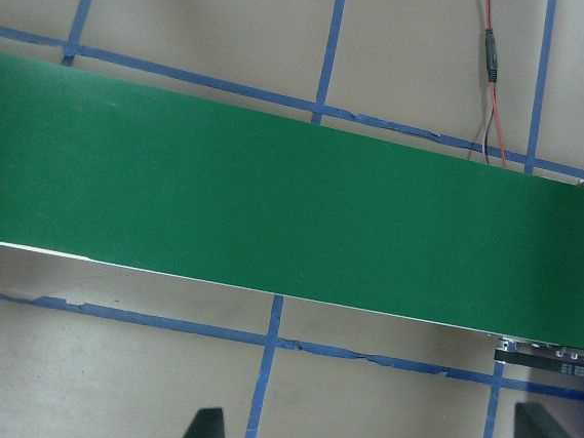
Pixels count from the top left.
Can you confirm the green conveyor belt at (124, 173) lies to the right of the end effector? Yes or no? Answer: no
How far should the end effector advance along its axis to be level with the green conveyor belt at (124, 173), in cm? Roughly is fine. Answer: 24cm
